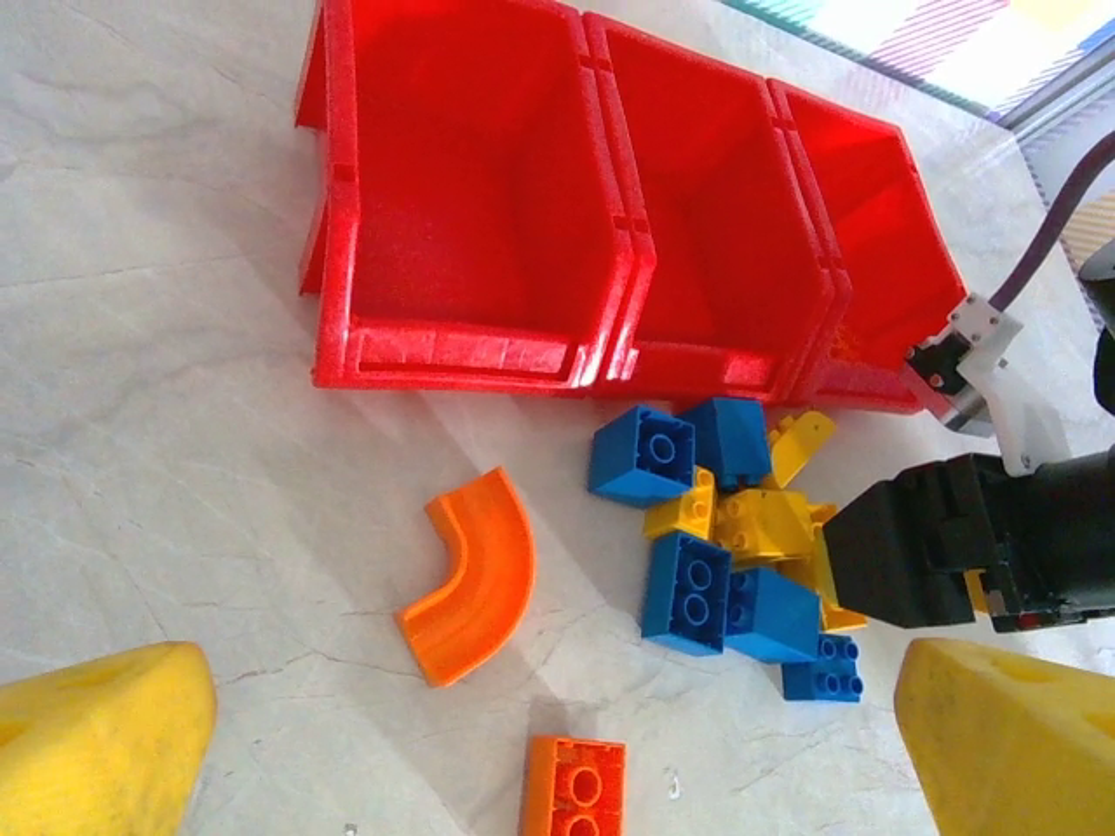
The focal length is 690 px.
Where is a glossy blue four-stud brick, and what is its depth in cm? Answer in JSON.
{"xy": [830, 680], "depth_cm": 32.6}
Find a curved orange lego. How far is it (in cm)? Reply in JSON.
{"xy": [455, 627], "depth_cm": 26.2}
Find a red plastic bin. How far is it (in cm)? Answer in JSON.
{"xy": [471, 260], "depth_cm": 33.7}
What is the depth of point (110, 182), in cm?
27.2
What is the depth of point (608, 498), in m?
0.328
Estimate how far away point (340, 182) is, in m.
0.228
